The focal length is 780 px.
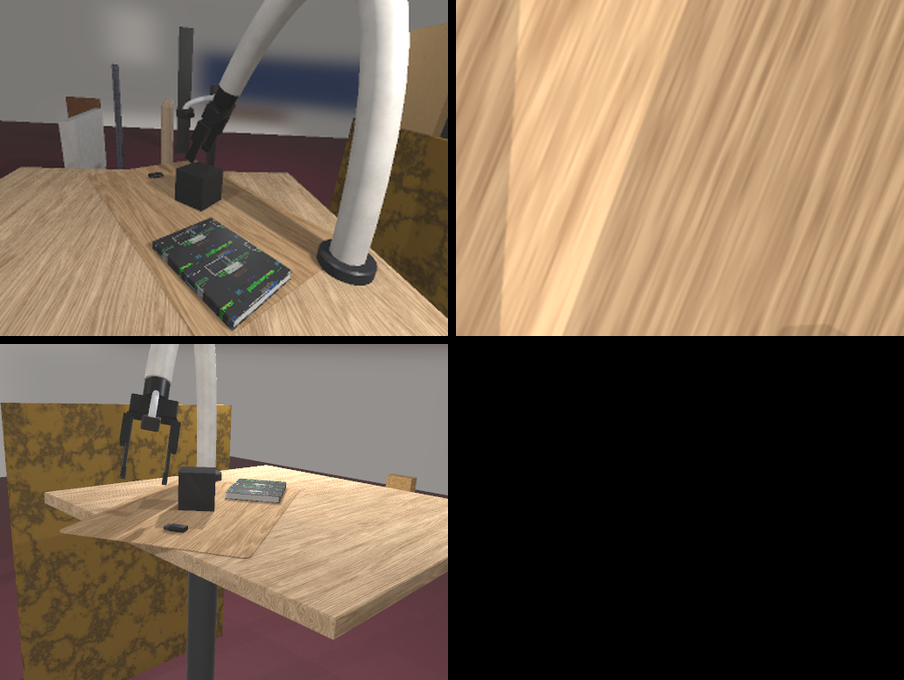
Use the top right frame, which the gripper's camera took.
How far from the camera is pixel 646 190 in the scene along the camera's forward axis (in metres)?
0.169

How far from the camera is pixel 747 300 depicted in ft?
0.559

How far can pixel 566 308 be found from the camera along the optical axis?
165mm

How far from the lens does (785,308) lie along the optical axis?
0.171m

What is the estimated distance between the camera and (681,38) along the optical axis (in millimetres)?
171

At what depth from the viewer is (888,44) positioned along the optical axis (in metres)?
0.178
